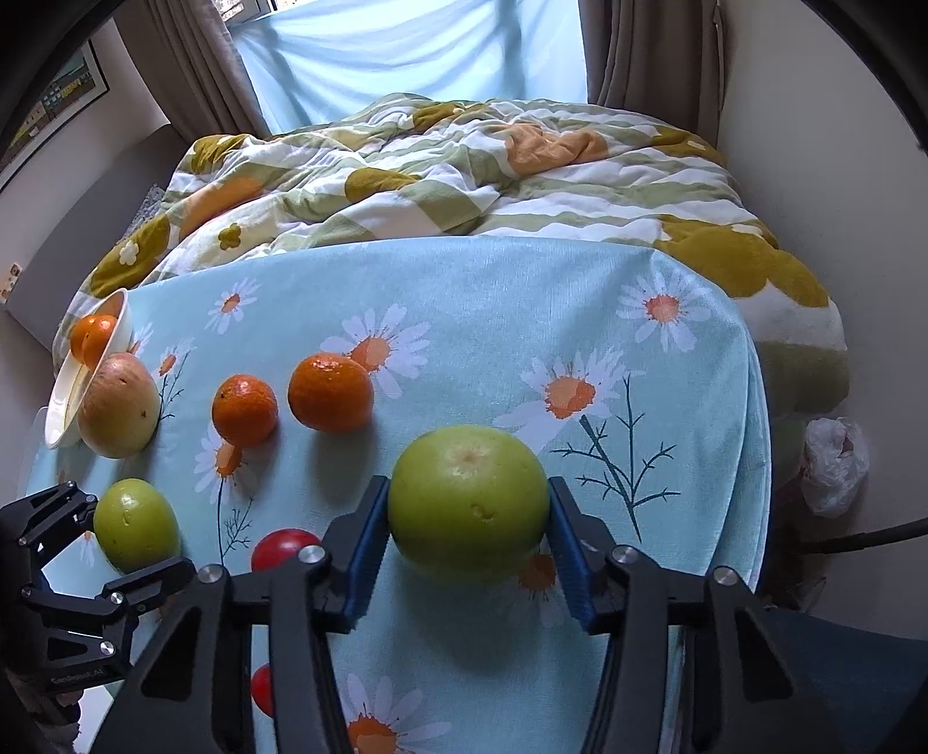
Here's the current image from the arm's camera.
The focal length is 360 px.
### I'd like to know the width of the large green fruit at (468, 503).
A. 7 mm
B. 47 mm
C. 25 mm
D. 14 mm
B

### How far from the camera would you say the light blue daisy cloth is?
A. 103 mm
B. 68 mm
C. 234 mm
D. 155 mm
D

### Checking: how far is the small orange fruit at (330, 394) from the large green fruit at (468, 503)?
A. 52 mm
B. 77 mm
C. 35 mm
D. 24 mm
B

